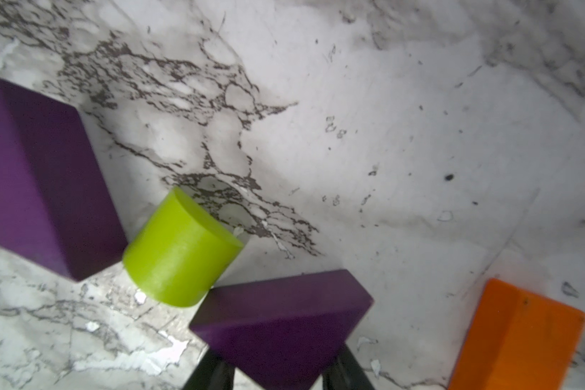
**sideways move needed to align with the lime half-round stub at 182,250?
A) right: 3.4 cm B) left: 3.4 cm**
B

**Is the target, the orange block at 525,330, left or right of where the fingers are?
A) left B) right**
B

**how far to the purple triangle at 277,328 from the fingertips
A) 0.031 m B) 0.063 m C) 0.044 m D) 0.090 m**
A

